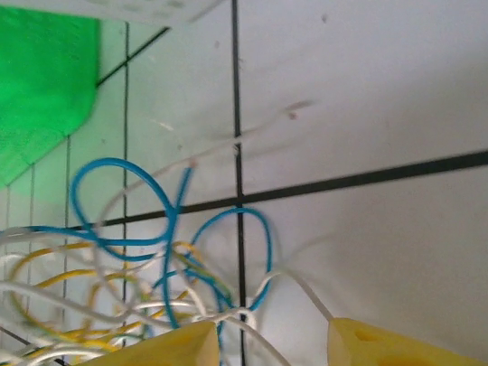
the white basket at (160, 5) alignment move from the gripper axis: left by 4.5 centimetres, then up by 8.2 centimetres
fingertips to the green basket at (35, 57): 21.6 centimetres
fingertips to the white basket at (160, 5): 13.7 centimetres
